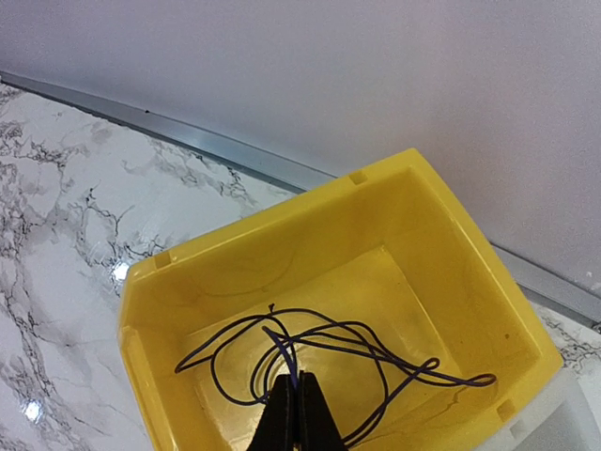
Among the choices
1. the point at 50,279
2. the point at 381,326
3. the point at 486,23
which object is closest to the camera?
the point at 486,23

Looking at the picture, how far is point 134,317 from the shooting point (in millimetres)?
138

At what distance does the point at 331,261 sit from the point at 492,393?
0.364 feet

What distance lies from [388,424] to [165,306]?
0.132 metres

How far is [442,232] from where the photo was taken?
132 mm

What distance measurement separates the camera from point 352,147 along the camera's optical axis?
0.212 metres

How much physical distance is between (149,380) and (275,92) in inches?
7.29

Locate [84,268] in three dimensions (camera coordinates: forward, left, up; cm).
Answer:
(21.0, 15.9, -3.4)

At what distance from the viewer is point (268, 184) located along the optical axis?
0.775 ft

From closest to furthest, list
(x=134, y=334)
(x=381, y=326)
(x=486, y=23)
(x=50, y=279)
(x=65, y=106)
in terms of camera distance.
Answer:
(x=486, y=23) < (x=134, y=334) < (x=381, y=326) < (x=50, y=279) < (x=65, y=106)

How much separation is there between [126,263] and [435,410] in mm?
214

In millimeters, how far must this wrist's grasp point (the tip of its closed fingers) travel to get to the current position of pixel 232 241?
61

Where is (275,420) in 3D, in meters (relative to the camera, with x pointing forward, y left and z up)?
(0.067, 0.004, -0.047)

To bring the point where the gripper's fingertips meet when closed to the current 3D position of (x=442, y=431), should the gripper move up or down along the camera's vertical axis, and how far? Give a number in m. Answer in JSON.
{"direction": "down", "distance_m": 0.025}

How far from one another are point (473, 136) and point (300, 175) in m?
0.127

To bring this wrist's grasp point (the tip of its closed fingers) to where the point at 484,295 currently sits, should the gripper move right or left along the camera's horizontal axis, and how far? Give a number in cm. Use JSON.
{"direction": "right", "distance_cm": 7.9}

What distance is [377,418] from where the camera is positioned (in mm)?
148

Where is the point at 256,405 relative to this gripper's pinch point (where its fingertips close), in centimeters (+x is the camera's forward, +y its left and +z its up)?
(6.7, 2.1, -5.0)

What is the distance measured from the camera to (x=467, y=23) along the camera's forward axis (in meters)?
0.107

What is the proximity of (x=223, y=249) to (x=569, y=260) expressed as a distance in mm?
238

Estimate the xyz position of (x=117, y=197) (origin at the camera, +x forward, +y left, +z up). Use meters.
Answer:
(0.241, 0.144, 0.021)

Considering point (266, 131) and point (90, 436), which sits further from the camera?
point (266, 131)

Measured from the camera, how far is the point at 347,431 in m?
0.150

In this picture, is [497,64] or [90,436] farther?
[90,436]

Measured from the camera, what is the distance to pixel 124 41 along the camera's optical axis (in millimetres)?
224

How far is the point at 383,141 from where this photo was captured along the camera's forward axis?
0.193 metres

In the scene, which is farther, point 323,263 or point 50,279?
point 50,279
